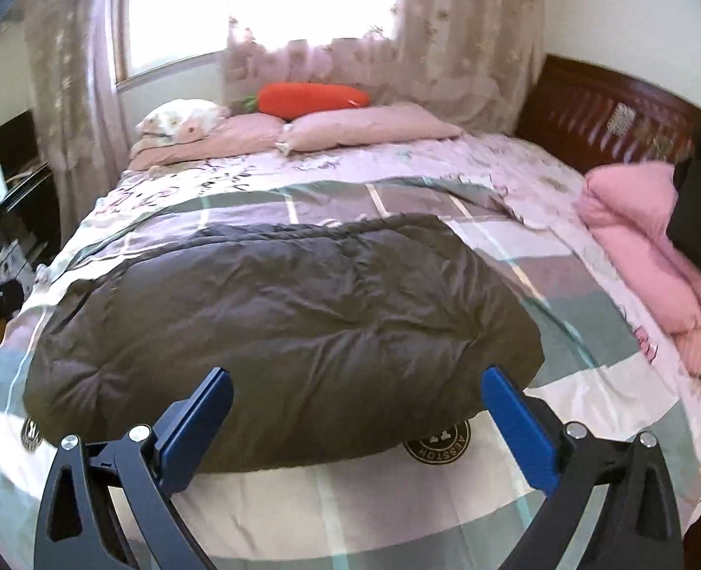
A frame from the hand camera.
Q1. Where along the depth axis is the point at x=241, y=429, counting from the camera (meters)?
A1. 0.20 m

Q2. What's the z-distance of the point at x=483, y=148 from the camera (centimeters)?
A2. 100 cm

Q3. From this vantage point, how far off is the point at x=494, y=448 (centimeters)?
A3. 26 cm

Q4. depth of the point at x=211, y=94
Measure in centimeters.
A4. 109 cm

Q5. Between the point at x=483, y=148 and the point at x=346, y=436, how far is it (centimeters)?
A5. 115 cm

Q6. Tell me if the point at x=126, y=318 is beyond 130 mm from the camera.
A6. yes

